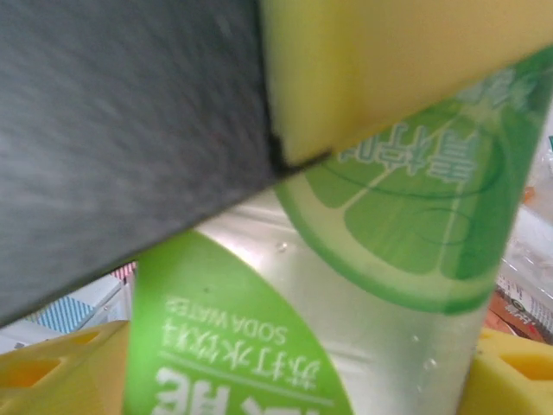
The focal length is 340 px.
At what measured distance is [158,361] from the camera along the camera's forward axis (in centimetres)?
6.1

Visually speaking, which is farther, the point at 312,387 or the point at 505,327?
the point at 505,327

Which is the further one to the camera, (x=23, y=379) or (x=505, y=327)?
(x=505, y=327)

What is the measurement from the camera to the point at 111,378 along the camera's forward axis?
0.077m

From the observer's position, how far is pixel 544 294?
0.791ft

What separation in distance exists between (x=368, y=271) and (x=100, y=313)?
80.9 centimetres

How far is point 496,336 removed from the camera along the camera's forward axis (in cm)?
7.7

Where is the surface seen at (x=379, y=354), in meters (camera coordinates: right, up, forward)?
(0.019, -0.025, 0.059)

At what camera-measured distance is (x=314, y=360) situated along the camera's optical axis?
0.195 feet

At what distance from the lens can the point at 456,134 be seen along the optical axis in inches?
2.07

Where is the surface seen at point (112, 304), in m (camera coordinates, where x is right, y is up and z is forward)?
(-0.343, -0.206, 0.724)

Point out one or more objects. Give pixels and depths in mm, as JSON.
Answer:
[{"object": "green-label bottle", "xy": [389, 199], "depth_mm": 55}]

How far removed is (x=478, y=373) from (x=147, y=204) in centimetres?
7.0

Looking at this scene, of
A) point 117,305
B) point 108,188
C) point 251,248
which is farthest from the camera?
point 117,305

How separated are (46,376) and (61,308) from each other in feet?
2.528

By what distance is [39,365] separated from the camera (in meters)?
0.069

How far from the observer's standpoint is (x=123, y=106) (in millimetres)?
34
